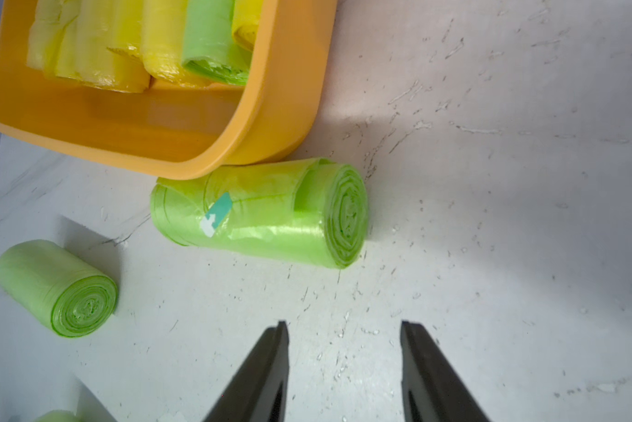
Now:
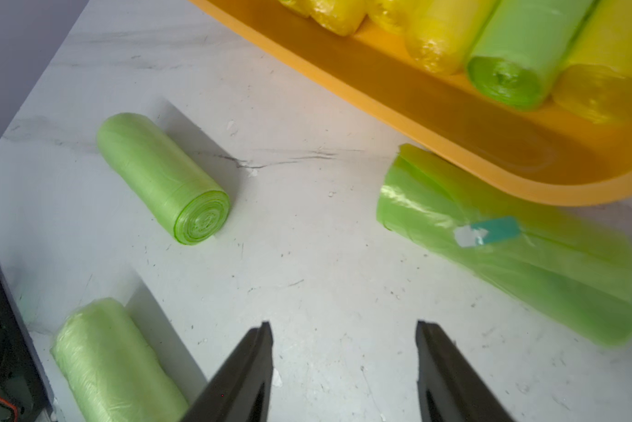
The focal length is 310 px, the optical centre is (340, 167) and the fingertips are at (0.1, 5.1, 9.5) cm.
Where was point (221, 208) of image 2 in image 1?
[101, 290]
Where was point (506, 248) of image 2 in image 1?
[231, 222]
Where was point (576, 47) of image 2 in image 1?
[233, 16]
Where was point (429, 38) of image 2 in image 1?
[156, 68]
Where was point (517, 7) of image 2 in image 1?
[191, 4]
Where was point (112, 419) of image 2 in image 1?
out of view
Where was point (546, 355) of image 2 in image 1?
[347, 292]
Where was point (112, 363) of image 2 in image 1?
out of view
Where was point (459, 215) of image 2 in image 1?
[197, 210]
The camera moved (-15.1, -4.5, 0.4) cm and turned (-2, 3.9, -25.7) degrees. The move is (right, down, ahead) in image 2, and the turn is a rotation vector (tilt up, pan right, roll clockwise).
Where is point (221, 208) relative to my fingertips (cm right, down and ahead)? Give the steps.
In image 1: (101, 290)
Lens distortion: small
Corrected for the turn = (101, 290) rotated by (2, -3.9, 25.7) degrees = (38, 159)
Shift in x = 38 - 221 = -183 px
Pixels from centre = 38 - 340 = -302 px
Depth = (focal length * move right - pixels from centre * move ahead) / shift = (310 * (-15.1) - (-302) * 0.4) / (-183) = (-4681 - (-120.8)) / (-183) = -4560.2 / (-183) = 24.9 cm
Right of the camera ~ -9.6 cm
Down from the camera ~ 3.1 cm
Offset = (right, down, depth) - fingertips = (-9.6, 3.1, 24.9) - (0.1, 5.1, 9.5) = (-9.7, -2.0, 15.4) cm
Is that point where the fingertips would close? no
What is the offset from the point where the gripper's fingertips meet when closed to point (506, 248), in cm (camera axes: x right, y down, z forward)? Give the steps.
In image 1: (231, 222)
Lens distortion: small
Corrected for the turn = (231, 222) rotated by (2, -3.9, 25.7) degrees = (196, 154)
Shift in x = 196 - 506 = -310 px
Pixels from centre = 196 - 340 = -144 px
Depth = (focal length * move right - pixels from centre * move ahead) / shift = (310 * (-15.1) - (-144) * 0.4) / (-310) = (-4681 - (-57.6)) / (-310) = -4623.4 / (-310) = 14.9 cm
Right of the camera ~ 8.0 cm
Down from the camera ~ 3.6 cm
Offset = (right, down, depth) - fingertips = (8.0, 3.6, 14.9) - (0.1, 5.1, 9.5) = (7.9, -1.5, 5.4) cm
Is that point where the fingertips would close? no
